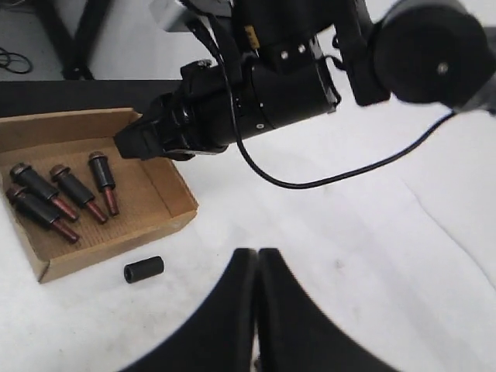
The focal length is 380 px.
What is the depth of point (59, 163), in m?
0.401
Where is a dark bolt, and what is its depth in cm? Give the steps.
Pixel: (80, 194)
Opposite edges: (53, 167), (107, 220)
Apparent span = √((107 - 53)² + (220 - 167)²) = 76 px
Actual span ≈ 7.4 cm
Depth = focal length × actual span / apparent span = 380 × 7.4 / 76 = 37.0 cm
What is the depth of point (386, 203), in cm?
70.3
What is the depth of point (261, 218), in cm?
50.8
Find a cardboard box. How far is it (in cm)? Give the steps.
Pixel: (157, 204)
Opposite edges: (64, 112), (120, 253)
Apparent span = √((120 - 64)² + (253 - 112)²) = 152 px
Actual span ≈ 15.8 cm
Depth = focal length × actual span / apparent span = 380 × 15.8 / 152 = 39.5 cm
